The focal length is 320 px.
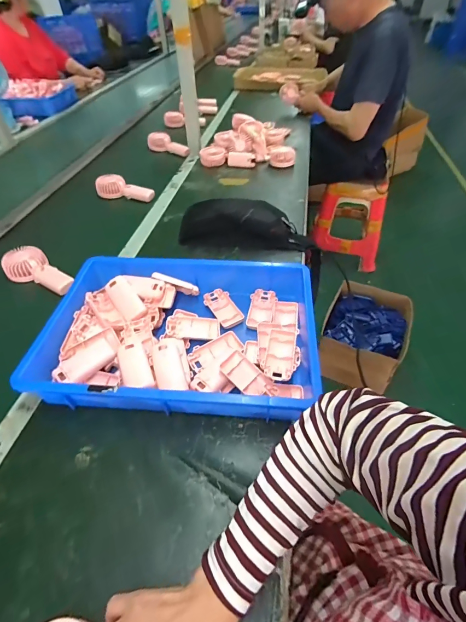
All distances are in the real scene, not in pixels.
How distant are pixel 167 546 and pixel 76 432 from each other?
0.670 ft

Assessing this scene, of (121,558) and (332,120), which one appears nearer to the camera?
(121,558)

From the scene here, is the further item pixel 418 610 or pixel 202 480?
pixel 202 480

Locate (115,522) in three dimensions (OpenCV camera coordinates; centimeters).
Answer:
(-14.5, 26.1, 40.7)

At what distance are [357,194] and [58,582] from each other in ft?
5.309

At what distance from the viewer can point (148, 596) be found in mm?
291

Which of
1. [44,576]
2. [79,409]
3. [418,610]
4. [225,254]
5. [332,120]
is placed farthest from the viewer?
[332,120]

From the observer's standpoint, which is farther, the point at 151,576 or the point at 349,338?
the point at 349,338

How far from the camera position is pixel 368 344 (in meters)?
1.158

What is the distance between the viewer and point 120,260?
64.3cm

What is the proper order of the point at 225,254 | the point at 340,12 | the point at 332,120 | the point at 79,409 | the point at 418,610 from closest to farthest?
the point at 418,610 < the point at 79,409 < the point at 225,254 < the point at 340,12 < the point at 332,120

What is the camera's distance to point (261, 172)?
1059 mm

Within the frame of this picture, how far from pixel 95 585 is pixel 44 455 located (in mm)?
176

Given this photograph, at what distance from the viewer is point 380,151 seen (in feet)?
4.730

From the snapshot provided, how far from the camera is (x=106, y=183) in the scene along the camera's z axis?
3.121 ft

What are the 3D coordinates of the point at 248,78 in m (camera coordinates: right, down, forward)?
(0.087, -1.337, 1.791)

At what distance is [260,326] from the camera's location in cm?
56.6

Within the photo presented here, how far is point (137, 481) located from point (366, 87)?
1.424 m

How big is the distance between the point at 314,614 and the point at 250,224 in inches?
27.42

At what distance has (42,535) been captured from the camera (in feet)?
1.296

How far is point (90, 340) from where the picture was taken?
1.766 feet

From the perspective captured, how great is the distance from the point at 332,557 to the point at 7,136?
1.632m

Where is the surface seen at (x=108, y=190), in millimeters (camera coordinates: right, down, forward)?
(-374, -364, 957)
